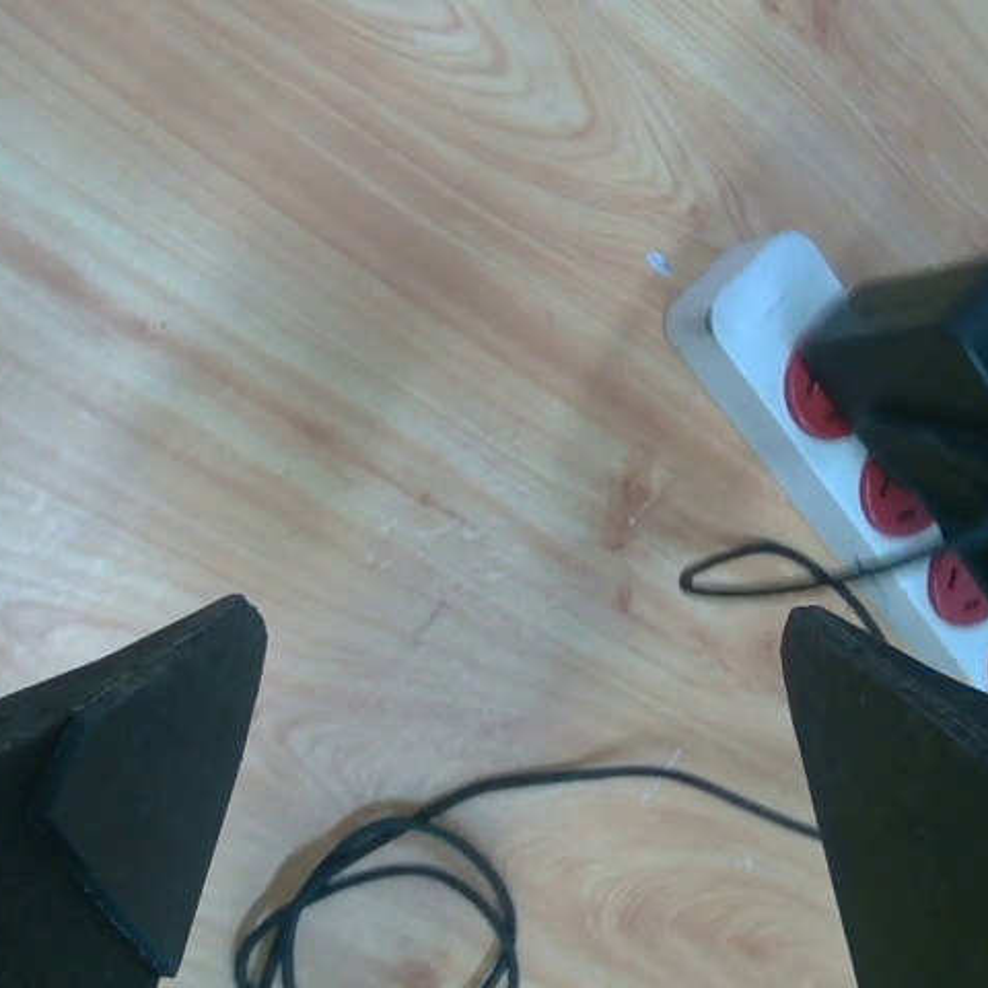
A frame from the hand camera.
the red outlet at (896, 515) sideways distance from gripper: 12.1 cm right
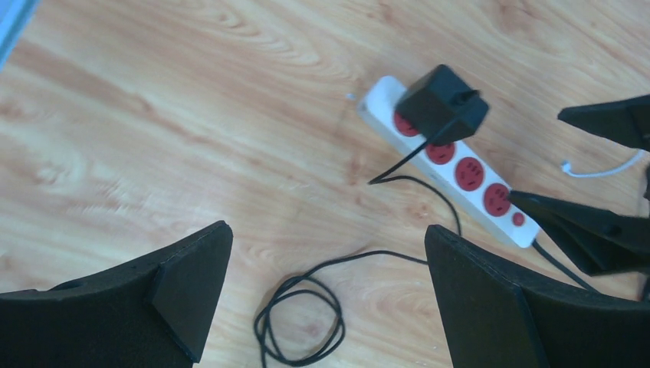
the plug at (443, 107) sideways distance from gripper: 9.4 cm right
